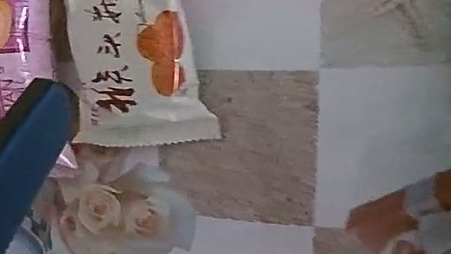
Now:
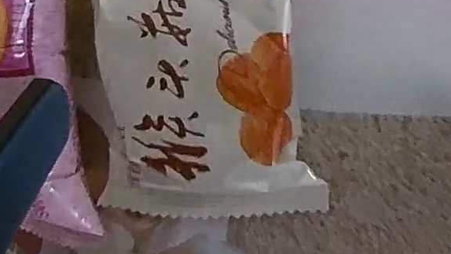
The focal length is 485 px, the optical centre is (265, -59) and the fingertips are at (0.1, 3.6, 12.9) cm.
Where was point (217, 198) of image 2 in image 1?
[145, 128]
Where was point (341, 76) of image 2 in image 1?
[226, 45]
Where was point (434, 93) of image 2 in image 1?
[291, 55]
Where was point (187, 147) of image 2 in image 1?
[122, 90]
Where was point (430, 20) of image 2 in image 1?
[287, 5]
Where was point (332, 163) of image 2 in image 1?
[223, 106]
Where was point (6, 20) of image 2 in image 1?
[11, 16]
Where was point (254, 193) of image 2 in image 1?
[167, 123]
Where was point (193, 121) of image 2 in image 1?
[125, 72]
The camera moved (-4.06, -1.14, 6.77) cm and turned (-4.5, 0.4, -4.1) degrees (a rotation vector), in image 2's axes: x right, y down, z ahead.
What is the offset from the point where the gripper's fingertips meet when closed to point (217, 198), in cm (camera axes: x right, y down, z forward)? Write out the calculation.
In image 1: (145, 128)
Lens distortion: large, but it mostly cancels out here
Without the rotation = (145, 128) rotated by (4.5, -0.4, 4.1) degrees = (133, 77)
Parallax in y = 77 − 198 = -121 px
Pixels from centre = 77 − (-59) = 136 px
Depth = (focal length × move down − pixels from centre × move ahead) ÷ parallax = (485 × (-1.14) − 136 × 6.77) ÷ (-121) = (-552.9 − 920.72) ÷ (-121) = -1473.62 ÷ (-121) = 12.2 cm
Right of the camera ≈ -1.3 cm
Down from the camera ≈ 7.3 cm
Offset = (right, down, depth) − fingertips = (-1.3, 7.3, 12.2) − (0.1, 3.6, 12.9) = (-1.4, 3.7, -0.7) cm
Between the fingers? no
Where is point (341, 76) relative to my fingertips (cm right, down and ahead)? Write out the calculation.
In image 1: (226, 45)
Lens distortion: small
Without the rotation = (226, 45) rotated by (4.5, -0.4, 4.1) degrees = (217, 3)
Parallax in x = 217 − 341 = -124 px
Pixels from centre = 217 − 265 = -48 px
Depth = (focal length × move right − pixels from centre × move ahead) ÷ parallax = (485 × (-4.06) − (-48) × 6.77) ÷ (-124) = (-1969.1 − (-324.96)) ÷ (-124) = -1644.14 ÷ (-124) = 13.3 cm
Right of the camera = (x − centre x) × depth ÷ focal length = (341 − 265) × 13.3 ÷ 485 = 2.1 cm
Down from the camera = (y − centre y) × depth ÷ focal length = (76 − (-59)) × 13.3 ÷ 485 = 3.7 cm
Offset = (right, down, depth) − fingertips = (2.1, 3.7, 13.3) − (0.1, 3.6, 12.9) = (2.0, 0.1, 0.4) cm
Between the fingers? maybe
